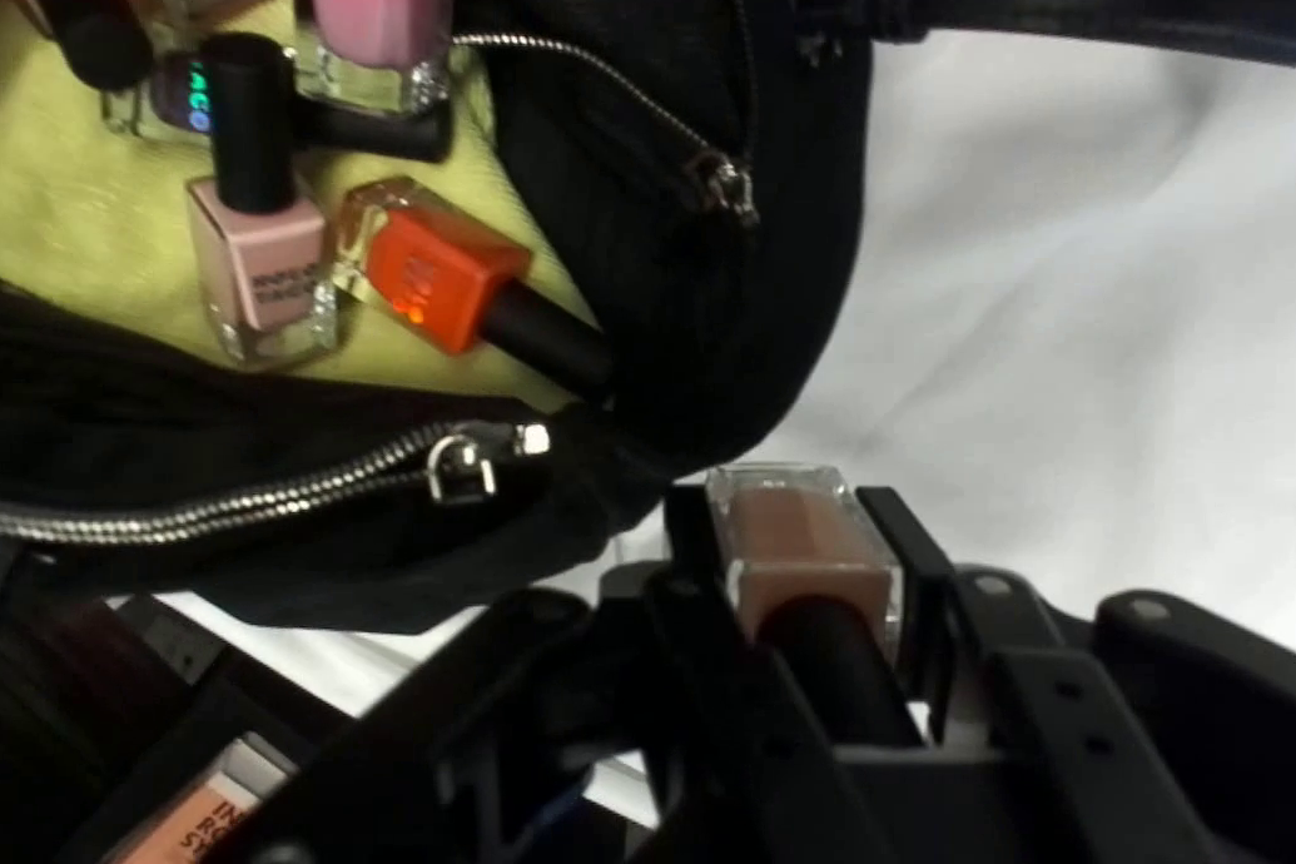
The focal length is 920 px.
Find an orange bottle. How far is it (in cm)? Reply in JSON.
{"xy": [446, 268], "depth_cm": 22.5}
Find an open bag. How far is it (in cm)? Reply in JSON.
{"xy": [740, 339], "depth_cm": 21.2}
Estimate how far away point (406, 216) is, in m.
0.230
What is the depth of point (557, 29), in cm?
22.3
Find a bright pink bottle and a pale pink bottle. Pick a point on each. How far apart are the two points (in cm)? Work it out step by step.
Bright pink bottle: at (381, 11), depth: about 20.0 cm
Pale pink bottle: at (269, 262), depth: about 22.1 cm
Gap across the image: about 6.0 cm
Depth gap = 22.1 - 20.0 = 2.1 cm
Distance = sqrt(gap across the image^2 + depth gap^2) = sqrt(6.0^2 + 2.1^2) = 6.4 cm
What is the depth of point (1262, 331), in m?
0.274
